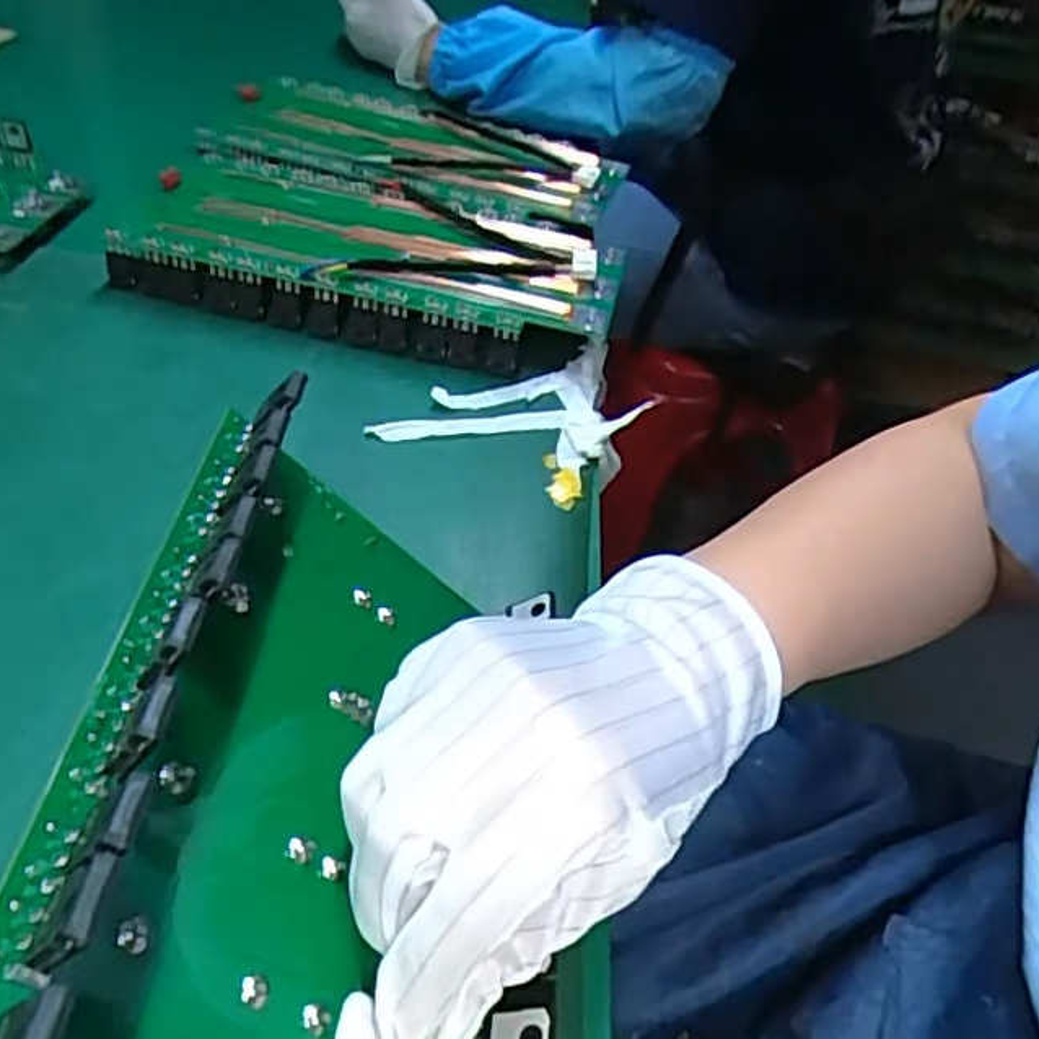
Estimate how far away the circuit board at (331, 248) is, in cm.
61.0
